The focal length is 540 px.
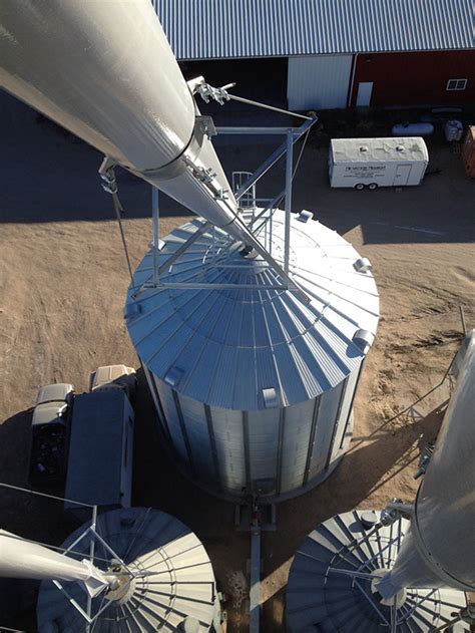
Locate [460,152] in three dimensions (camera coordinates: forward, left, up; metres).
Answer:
(37.84, -15.68, 11.49)

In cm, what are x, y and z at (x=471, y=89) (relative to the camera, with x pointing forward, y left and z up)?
(4016, -1746, 1690)

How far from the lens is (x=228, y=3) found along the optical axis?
39.7 m

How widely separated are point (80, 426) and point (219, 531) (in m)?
7.65

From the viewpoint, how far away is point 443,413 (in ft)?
86.5

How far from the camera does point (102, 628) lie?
16000mm

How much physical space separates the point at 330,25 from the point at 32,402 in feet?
107

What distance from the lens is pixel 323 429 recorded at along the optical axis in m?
20.9

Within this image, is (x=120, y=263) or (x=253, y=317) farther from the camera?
(x=120, y=263)

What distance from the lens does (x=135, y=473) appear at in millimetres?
25391

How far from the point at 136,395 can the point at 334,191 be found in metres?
19.1

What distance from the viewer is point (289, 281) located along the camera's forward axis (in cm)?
1678

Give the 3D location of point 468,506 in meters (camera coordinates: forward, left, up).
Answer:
(7.46, -3.20, -2.62)

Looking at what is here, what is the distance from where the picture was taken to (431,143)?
127 ft

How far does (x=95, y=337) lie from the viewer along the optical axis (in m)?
30.1

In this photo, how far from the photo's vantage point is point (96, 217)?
36000 mm

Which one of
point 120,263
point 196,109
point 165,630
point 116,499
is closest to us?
point 196,109

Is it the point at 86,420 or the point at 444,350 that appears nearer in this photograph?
the point at 86,420

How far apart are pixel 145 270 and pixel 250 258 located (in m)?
4.86

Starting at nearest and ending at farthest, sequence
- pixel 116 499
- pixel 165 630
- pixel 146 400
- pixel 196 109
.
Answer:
pixel 196 109 → pixel 165 630 → pixel 116 499 → pixel 146 400

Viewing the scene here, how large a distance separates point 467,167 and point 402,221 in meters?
6.58

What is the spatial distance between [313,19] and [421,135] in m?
11.5
